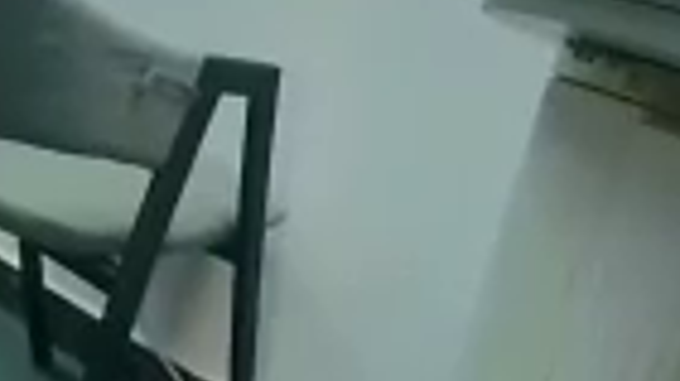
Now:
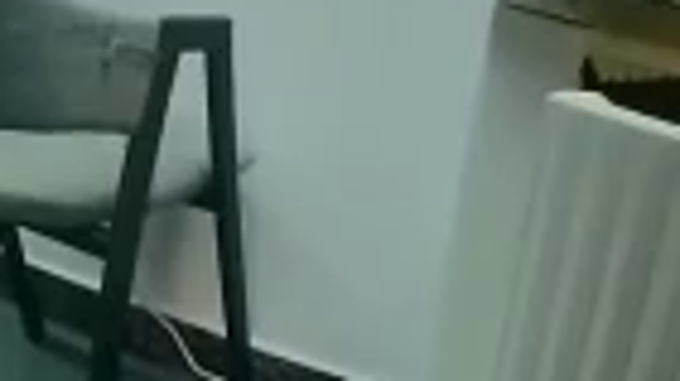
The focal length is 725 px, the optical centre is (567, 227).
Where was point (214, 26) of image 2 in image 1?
[261, 73]
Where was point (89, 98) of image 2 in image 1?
[116, 125]
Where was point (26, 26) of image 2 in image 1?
[61, 39]
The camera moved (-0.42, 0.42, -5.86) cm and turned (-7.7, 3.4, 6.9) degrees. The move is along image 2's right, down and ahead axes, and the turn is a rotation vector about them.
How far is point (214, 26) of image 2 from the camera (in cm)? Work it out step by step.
Match in image 1: (261, 73)
Lens distortion: too large to triangulate
Estimated depth ≈ 76.6 cm
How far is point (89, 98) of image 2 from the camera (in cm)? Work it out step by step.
Match in image 1: (116, 125)
Lens distortion: too large to triangulate
Estimated depth ≈ 63.5 cm
